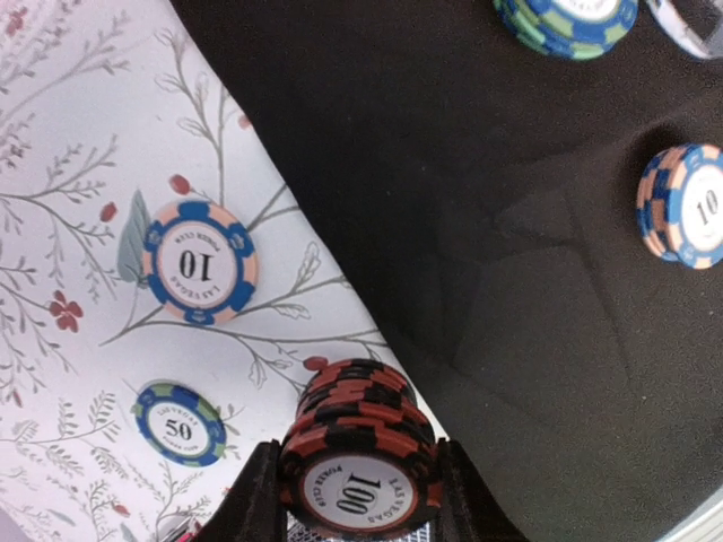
Q: Would you say the point at (106, 374) is behind the point at (277, 111), depth-wise, from the camera's view?
A: yep
Q: how far between the point at (106, 374) and the point at (680, 285)
A: 22.5 cm
Q: When you look at this picture and think about how far things are from the camera, which would you say is nearer, the point at (139, 351) or the point at (595, 156)?
A: the point at (595, 156)
Q: Of the point at (442, 522) and the point at (267, 200), which one is farther from the camera?
A: the point at (267, 200)
Q: Estimate, in the real 3D scene, the distance from the point at (595, 156) to the point at (139, 351).
A: 16.9 cm
Q: What's the distance between the point at (442, 522) and the point at (277, 111)?
A: 11.8 cm
